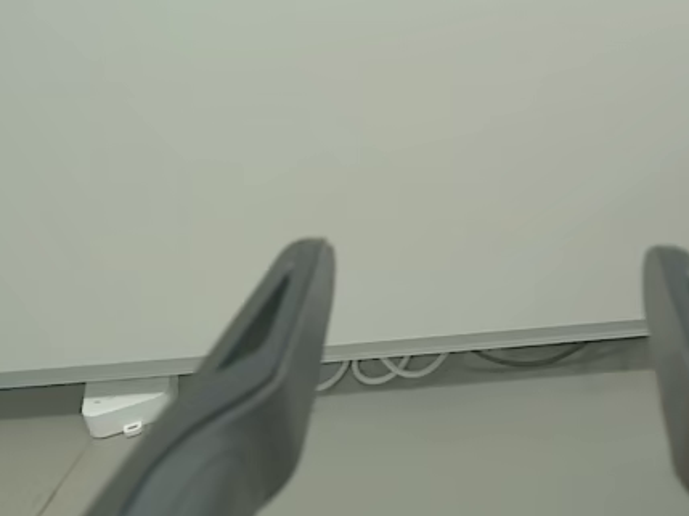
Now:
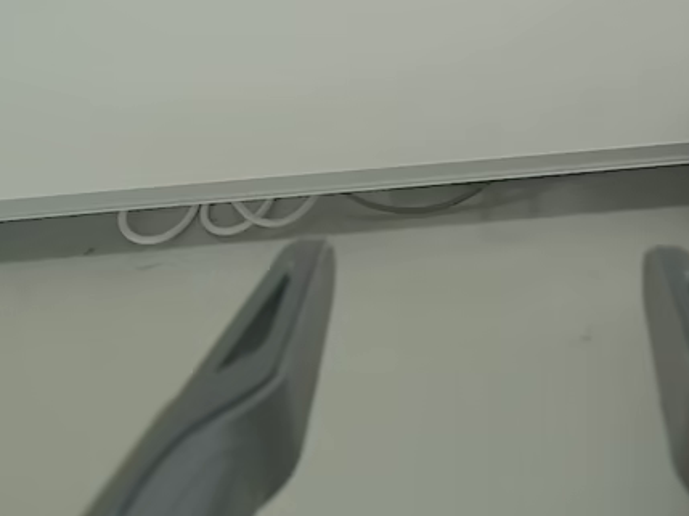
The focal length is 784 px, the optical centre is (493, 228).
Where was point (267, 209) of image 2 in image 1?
[406, 363]
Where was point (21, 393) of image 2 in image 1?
hidden
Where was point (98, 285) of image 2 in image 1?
hidden
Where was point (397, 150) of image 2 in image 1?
[517, 316]
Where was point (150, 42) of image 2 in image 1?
[338, 238]
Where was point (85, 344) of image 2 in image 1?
hidden
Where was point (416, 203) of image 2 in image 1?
[526, 358]
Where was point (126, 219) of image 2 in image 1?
hidden
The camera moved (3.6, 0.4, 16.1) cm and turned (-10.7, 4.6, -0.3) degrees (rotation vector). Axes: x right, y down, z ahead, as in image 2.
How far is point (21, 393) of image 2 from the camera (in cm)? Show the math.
Same point in image 1: hidden, so can't triangulate
Estimated depth ~ 57.2 cm
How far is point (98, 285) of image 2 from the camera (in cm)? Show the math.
Same point in image 1: hidden, so can't triangulate
Estimated depth ~ 65.4 cm
